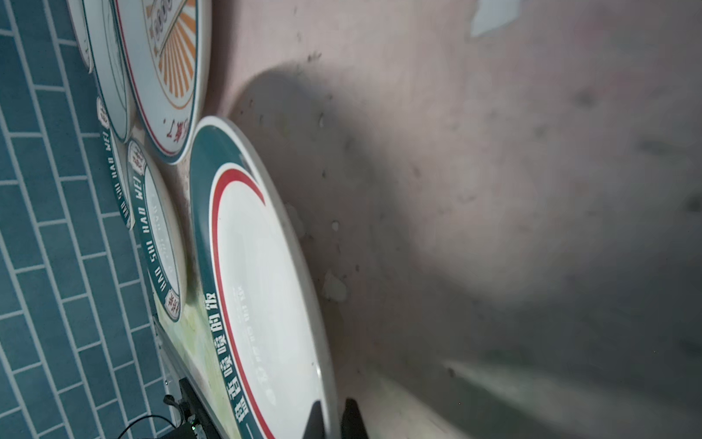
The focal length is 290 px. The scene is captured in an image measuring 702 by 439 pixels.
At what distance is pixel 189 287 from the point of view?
296 mm

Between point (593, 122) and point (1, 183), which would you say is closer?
point (593, 122)

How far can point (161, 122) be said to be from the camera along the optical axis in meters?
0.22

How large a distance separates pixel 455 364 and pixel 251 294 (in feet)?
0.39

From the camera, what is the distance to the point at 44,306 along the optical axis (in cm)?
44.6

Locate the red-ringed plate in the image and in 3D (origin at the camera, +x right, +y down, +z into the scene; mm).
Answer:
(268, 299), at (-43, 40, 149)

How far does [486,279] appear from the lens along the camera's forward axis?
0.07 m

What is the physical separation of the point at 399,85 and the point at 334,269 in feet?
0.21

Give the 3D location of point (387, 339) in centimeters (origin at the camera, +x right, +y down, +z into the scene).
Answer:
(1.2, 4.0, 10.2)

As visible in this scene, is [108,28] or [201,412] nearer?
[108,28]

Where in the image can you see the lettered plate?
[160,232]

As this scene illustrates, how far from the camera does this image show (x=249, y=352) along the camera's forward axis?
17.4 cm

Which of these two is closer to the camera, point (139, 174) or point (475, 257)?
point (475, 257)

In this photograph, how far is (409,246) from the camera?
0.09 m

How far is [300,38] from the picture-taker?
0.360 ft

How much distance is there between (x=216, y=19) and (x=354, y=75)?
0.10 m

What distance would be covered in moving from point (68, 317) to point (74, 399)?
0.499ft

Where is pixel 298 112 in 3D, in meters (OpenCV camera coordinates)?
(-0.021, -0.038, 0.117)

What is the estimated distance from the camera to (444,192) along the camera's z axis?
0.08 meters
